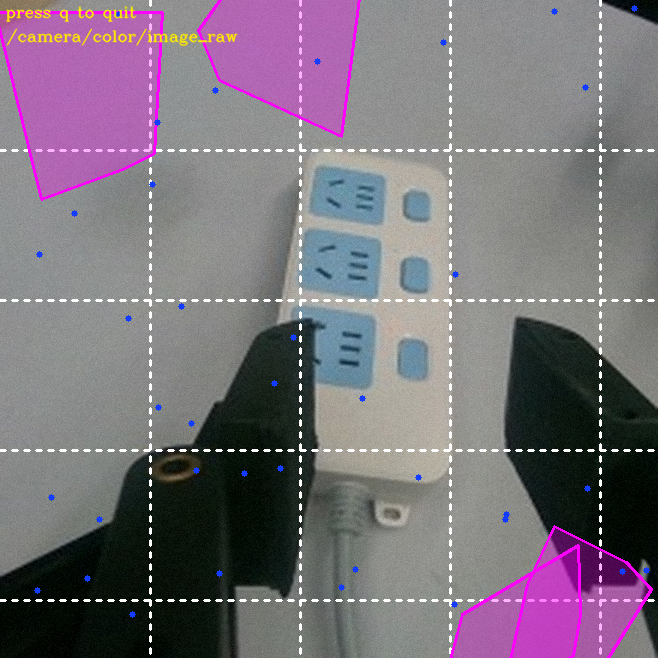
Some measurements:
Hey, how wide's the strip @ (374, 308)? 7.0 cm
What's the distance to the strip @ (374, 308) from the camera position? 24.3 cm
